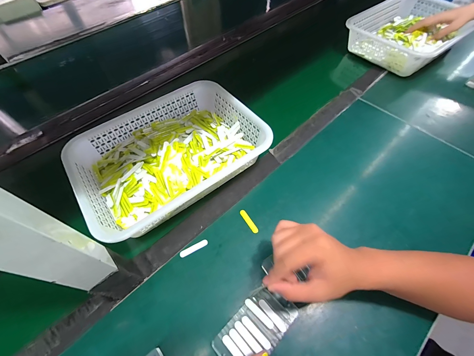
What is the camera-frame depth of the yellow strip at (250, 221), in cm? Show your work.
Edges: (241, 210), (257, 233)
Real size parallel to the image plane ≈ 5.3 cm
Size in the image = √((257 - 241)² + (233 - 210)²) = 28 px
Focal length ≈ 220 px
Distance from the camera = focal length · real size / size in the image = 220 · 5.3 / 28 = 41.6 cm
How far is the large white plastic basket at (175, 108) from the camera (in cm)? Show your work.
Edges: (83, 219), (269, 125)
Real size parallel to the image plane ≈ 43.9 cm
Size in the image = √((269 - 83)² + (219 - 125)²) = 208 px
Distance from the camera = focal length · real size / size in the image = 220 · 43.9 / 208 = 46.4 cm
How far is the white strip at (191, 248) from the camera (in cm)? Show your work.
Edges: (179, 256), (207, 240)
Real size parallel to the image plane ≈ 5.6 cm
Size in the image = √((207 - 179)² + (256 - 240)²) = 32 px
Distance from the camera = focal length · real size / size in the image = 220 · 5.6 / 32 = 38.5 cm
